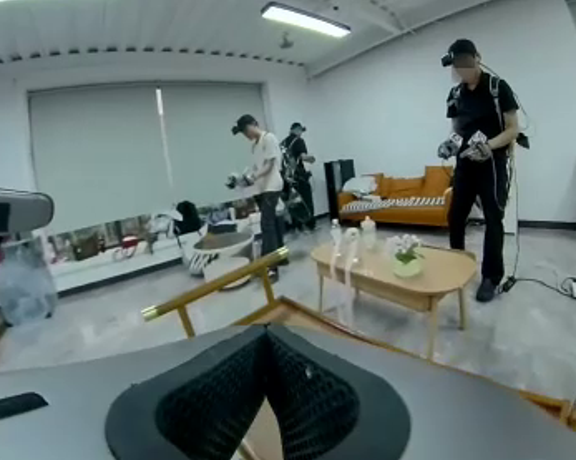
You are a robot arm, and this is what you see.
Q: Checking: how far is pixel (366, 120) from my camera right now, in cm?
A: Pixel (366, 120) sits about 364.2 cm away.
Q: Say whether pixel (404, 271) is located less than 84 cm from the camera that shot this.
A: No.
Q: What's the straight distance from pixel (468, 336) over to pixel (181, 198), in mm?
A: It's about 3395 mm.
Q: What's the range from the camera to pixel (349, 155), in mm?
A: It's roughly 4086 mm from the lens.
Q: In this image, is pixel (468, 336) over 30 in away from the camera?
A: Yes.
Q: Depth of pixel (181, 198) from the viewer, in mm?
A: Around 3274 mm.
